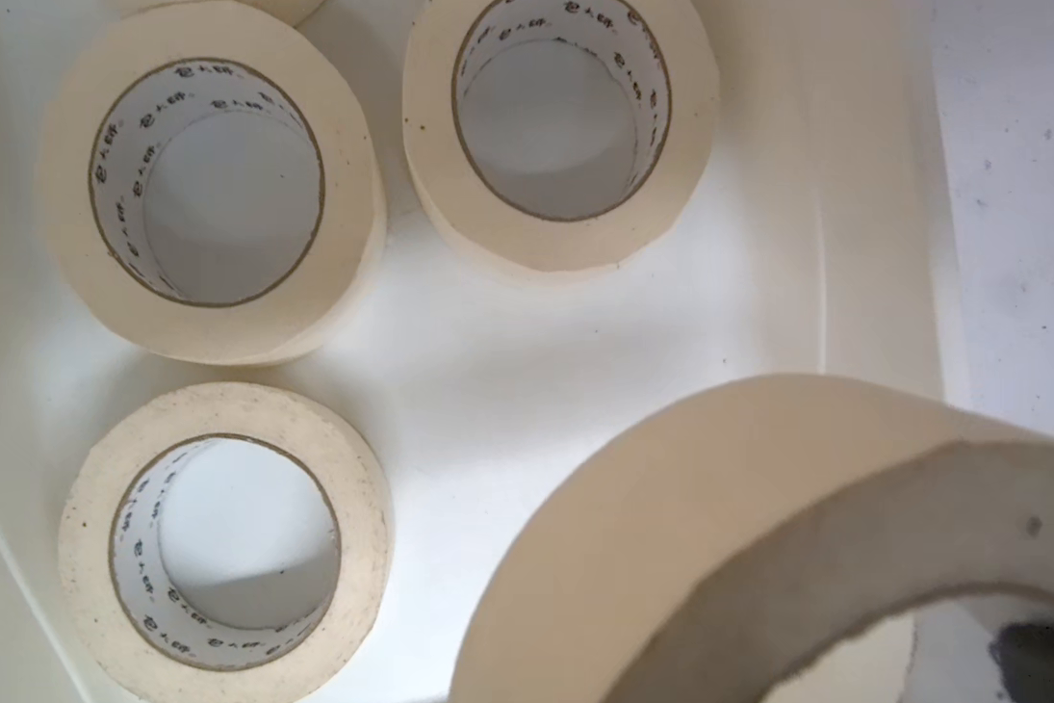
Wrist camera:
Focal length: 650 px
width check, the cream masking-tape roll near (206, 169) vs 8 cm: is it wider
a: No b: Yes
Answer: b
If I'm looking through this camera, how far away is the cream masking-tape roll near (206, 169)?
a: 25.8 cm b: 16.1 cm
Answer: a
